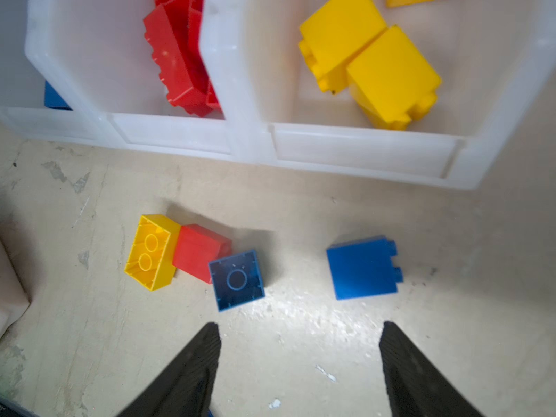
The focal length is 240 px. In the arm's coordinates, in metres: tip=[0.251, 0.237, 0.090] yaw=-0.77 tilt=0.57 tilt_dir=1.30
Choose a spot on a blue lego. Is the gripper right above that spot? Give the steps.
Blue lego: pixel (365, 275)
Spot straight below the gripper: (330, 283)
Gap right in the image ≈ 0.025 m
Gap up in the image ≈ 0.010 m
Image right, in the arm's axes = (cos(yaw), sin(yaw)) = (cos(-0.77), sin(-0.77)) = (0.718, -0.696)
Image up, in the arm's axes = (-sin(yaw), cos(yaw)) = (0.696, 0.718)
Move = gap right × image right + gap up × image up = 0.025 × (0.718, -0.696) + 0.010 × (0.696, 0.718) = (0.025, -0.010) m
Target = tip + move = (0.251, 0.237) + (0.025, -0.010) = (0.276, 0.227) m
Length of the move = √(0.025² + (-0.010)²) = 0.027 m
Lined up (within 0.02 m)? 0.027 ≥ 0.02, so no
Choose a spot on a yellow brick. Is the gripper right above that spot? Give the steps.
Yellow brick: pixel (393, 79)
Spot straight below the gripper: (330, 283)
Gap right in the image ≈ 0.041 m
Gap up in the image ≈ 0.113 m
Image right, in the arm's axes = (cos(yaw), sin(yaw)) = (cos(-0.77), sin(-0.77)) = (0.718, -0.696)
Image up, in the arm's axes = (-sin(yaw), cos(yaw)) = (0.696, 0.718)
Move = gap right × image right + gap up × image up = 0.041 × (0.718, -0.696) + 0.113 × (0.696, 0.718) = (0.108, 0.053) m
Target = tip + move = (0.251, 0.237) + (0.108, 0.053) = (0.359, 0.290) m
Length of the move = √(0.108² + 0.053²) = 0.120 m
Lined up (within 0.02 m)? 0.120 ≥ 0.02, so no
